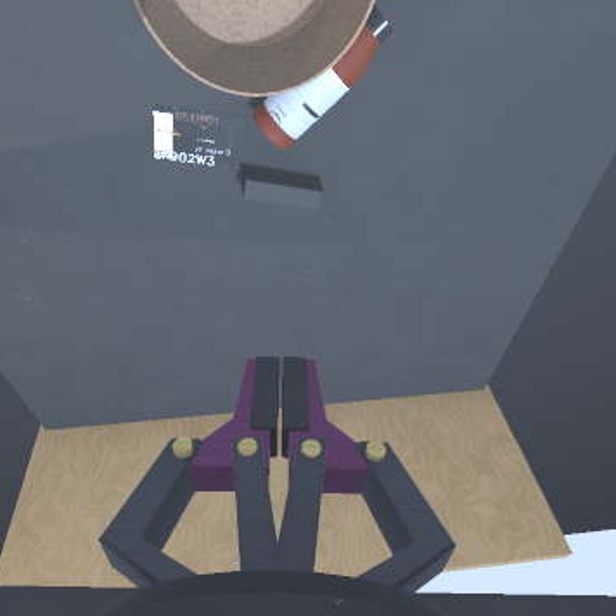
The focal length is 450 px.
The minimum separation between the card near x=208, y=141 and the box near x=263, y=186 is 6 mm.
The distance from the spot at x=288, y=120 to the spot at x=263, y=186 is 75 mm.
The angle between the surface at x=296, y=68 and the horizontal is 87°.
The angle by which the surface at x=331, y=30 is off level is 85°.
